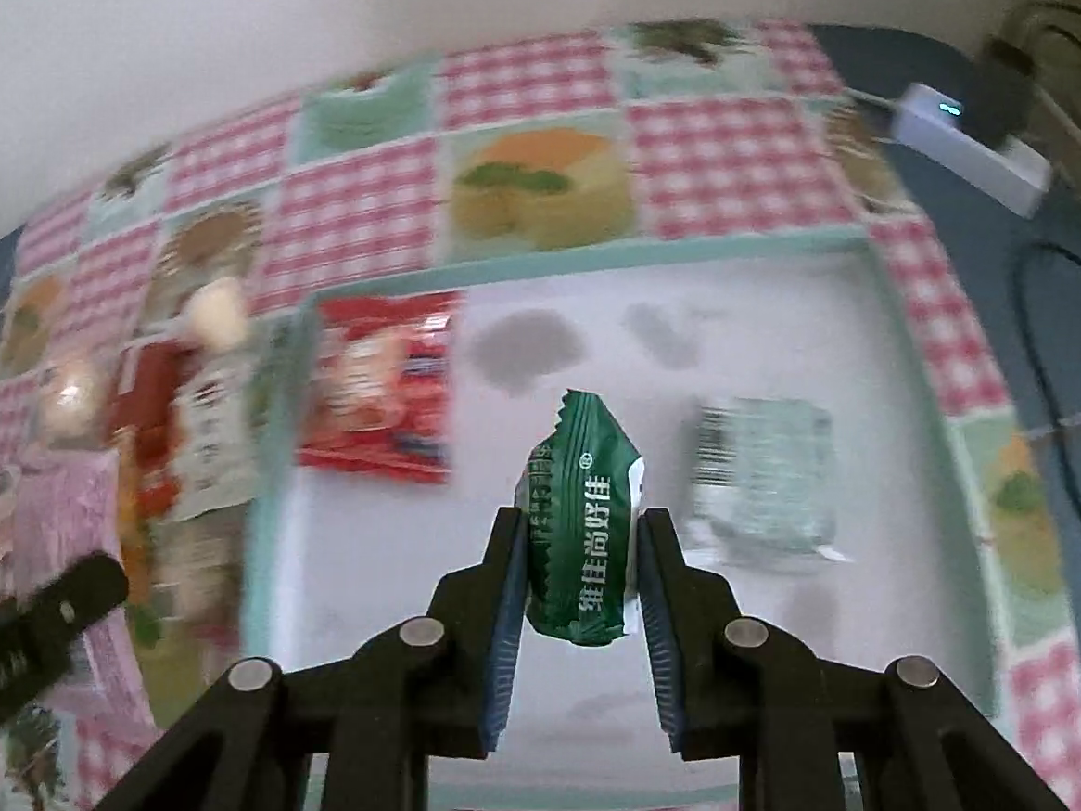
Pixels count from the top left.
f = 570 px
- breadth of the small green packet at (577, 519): 2 centimeters
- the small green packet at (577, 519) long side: 5 centimeters
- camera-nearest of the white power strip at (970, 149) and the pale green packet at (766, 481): the pale green packet
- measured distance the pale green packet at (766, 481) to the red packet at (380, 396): 16 centimeters
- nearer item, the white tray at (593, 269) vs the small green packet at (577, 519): the small green packet
